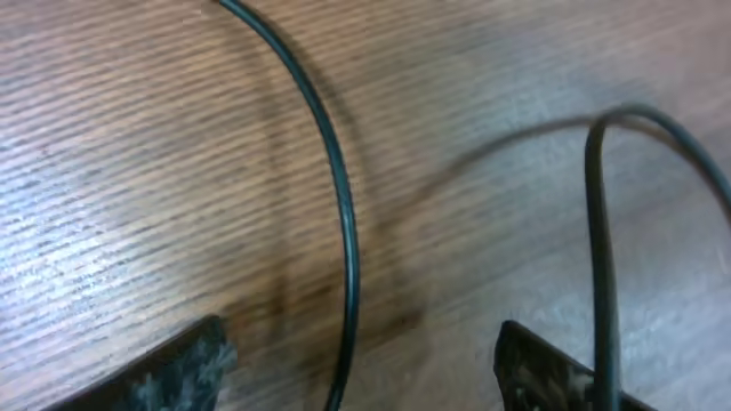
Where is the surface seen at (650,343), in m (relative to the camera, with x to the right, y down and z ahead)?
(0.103, 0.049, 0.133)

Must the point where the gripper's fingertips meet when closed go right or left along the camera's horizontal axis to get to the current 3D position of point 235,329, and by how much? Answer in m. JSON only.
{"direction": "left", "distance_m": 0.035}

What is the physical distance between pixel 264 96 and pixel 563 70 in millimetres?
94

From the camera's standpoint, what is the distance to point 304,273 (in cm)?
10.4

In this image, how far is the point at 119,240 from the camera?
9.4cm

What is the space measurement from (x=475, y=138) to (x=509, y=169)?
0.60 inches

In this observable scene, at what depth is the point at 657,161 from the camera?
129 mm

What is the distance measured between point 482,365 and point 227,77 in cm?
11.5

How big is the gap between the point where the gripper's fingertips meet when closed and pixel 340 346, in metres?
0.015

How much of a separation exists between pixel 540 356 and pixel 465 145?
0.063 meters

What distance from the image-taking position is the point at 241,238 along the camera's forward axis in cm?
10.0

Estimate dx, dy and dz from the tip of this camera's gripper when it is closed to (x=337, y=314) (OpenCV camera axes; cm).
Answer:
(-0.7, -0.3, 1.2)

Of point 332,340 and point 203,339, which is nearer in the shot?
point 203,339

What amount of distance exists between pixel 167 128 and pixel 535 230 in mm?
112

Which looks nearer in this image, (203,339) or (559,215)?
(203,339)

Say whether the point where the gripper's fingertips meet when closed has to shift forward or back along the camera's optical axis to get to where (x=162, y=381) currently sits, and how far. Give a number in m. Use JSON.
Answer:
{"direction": "back", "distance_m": 0.030}

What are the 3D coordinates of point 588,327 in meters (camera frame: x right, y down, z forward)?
(0.077, 0.041, 0.126)

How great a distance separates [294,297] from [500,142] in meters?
0.078

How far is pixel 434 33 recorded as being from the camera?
0.356 ft

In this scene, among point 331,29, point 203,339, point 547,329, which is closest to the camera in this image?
point 203,339

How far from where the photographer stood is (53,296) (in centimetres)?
9.1

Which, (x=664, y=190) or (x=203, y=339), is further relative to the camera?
(x=664, y=190)

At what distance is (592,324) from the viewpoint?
127 millimetres

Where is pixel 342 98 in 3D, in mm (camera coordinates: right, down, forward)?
(-7, -30, 104)

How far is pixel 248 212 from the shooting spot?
0.328 feet

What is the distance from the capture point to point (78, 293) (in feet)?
0.302

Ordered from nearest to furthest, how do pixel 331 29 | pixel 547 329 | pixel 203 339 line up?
pixel 203 339 < pixel 331 29 < pixel 547 329
